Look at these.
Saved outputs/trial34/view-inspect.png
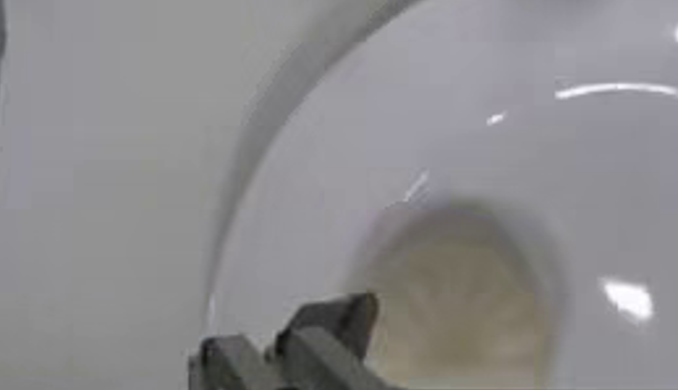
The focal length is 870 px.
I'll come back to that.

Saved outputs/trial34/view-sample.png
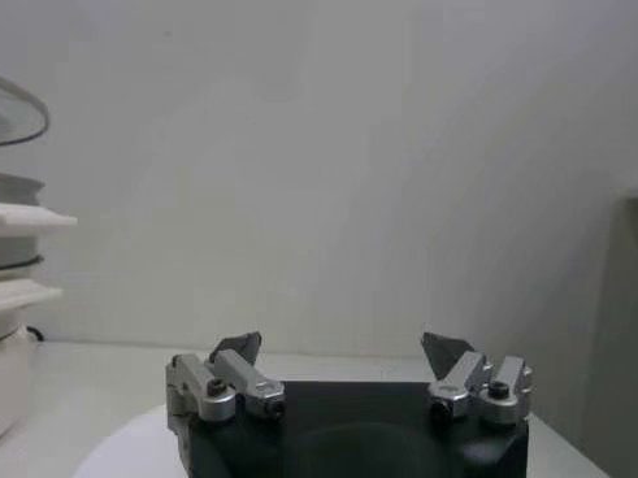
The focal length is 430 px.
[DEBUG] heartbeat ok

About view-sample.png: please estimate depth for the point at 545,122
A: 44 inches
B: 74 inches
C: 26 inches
C: 26 inches
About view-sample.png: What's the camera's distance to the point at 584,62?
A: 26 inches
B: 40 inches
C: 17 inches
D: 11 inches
A: 26 inches
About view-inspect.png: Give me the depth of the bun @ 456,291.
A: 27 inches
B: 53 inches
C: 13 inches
C: 13 inches
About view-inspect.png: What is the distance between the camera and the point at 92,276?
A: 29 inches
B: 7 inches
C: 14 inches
C: 14 inches
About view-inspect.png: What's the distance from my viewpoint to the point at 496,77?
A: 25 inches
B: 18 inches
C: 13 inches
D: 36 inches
C: 13 inches
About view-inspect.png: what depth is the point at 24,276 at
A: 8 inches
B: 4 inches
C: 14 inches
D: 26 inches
C: 14 inches
